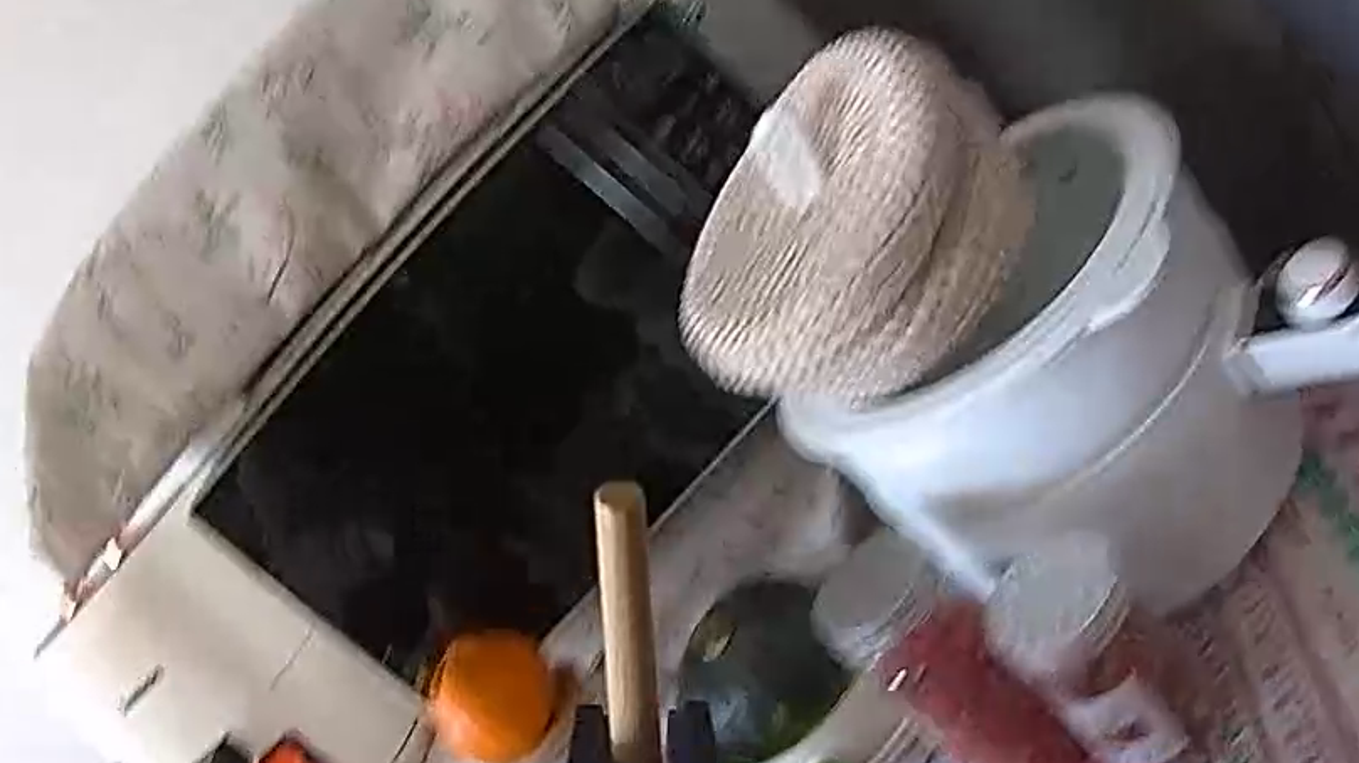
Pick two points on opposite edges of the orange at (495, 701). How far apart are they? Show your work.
Real size ≈ 8.7 cm
Edge pixels: (459, 760), (536, 637)
Apparent size = sqrt((536 - 459)^2 + (760 - 637)^2) = 145 px
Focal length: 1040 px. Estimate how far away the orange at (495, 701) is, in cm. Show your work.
Depth = focal length * real size / apparent size = 1040 * 8.7 / 145 = 62.4 cm
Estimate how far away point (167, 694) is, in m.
0.729
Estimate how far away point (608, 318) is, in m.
0.657
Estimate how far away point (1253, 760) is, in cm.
37.7
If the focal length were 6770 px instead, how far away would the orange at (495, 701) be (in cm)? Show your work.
Depth = focal length * real size / apparent size = 6770 * 8.7 / 145 = 406.2 cm
